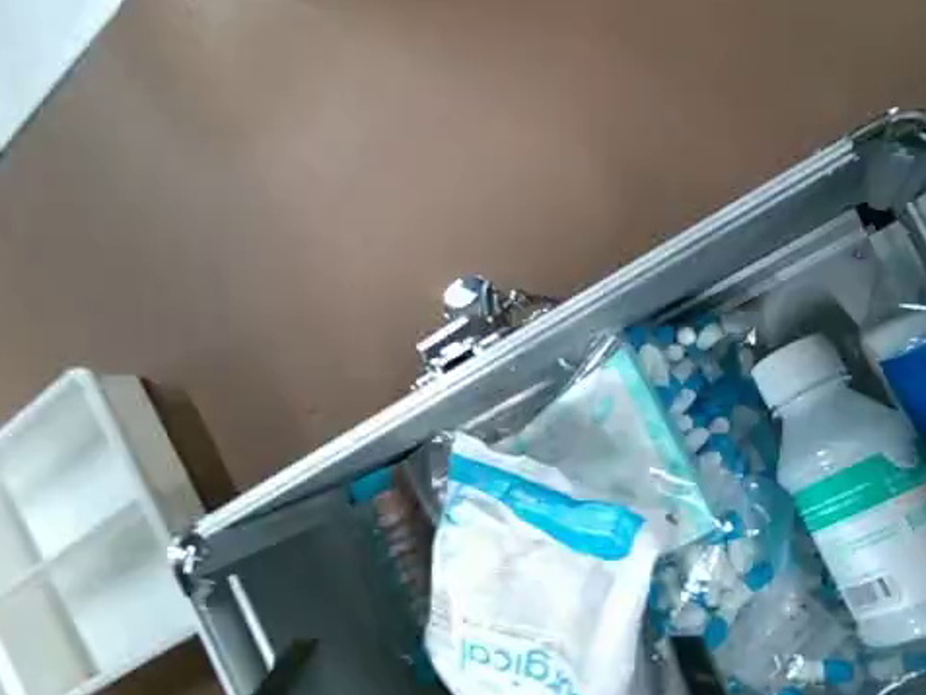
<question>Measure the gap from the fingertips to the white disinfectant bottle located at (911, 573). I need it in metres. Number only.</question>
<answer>0.135</answer>
